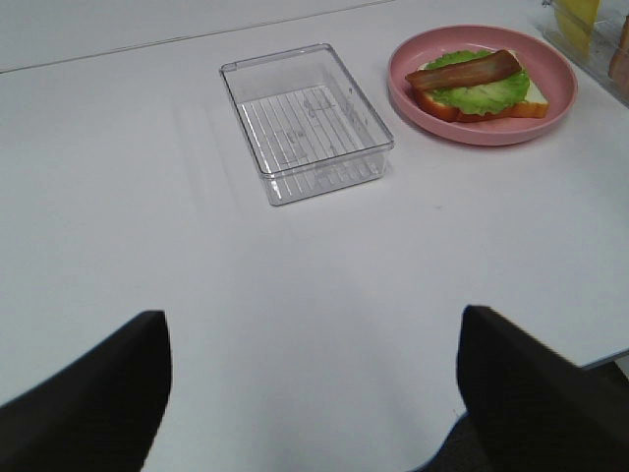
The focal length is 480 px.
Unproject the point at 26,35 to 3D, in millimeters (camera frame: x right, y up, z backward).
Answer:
(-402, 250, -685)

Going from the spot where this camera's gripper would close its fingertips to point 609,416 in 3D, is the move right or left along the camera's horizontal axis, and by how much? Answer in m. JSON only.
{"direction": "right", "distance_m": 0.044}

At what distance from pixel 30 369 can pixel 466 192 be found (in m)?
0.405

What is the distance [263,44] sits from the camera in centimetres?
66.2

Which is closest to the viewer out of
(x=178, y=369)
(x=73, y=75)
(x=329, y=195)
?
(x=178, y=369)

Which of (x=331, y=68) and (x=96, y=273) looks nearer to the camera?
(x=96, y=273)

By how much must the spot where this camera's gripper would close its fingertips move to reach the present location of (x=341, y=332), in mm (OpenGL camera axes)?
(23, -62, -263)

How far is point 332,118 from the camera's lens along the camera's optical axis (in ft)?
1.830

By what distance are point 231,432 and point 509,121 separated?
1.381 feet

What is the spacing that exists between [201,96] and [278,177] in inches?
8.22

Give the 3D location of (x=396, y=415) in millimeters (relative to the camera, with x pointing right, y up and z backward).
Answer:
(59, -141, -343)

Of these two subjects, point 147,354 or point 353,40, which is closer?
point 147,354

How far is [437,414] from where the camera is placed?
343mm

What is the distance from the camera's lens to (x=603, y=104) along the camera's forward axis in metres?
0.565

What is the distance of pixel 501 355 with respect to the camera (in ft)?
0.320

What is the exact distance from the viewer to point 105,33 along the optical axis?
26.98 inches

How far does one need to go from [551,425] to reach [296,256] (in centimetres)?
35.8

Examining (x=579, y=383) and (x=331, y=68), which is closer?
(x=579, y=383)

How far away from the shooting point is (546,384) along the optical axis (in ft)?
0.270

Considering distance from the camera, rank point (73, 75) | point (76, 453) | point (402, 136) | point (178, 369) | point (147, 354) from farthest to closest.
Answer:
point (73, 75) > point (402, 136) > point (178, 369) > point (147, 354) > point (76, 453)

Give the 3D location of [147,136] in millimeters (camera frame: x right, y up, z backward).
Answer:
(-184, 87, -542)

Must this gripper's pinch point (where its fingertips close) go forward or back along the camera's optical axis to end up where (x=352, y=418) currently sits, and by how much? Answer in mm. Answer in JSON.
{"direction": "forward", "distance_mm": 221}

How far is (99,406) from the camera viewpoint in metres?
0.084

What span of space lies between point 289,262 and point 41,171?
0.285 meters

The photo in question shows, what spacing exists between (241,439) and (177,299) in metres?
0.127

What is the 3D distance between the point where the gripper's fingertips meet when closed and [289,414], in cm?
25.0

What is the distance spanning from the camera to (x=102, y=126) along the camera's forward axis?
1.821 feet
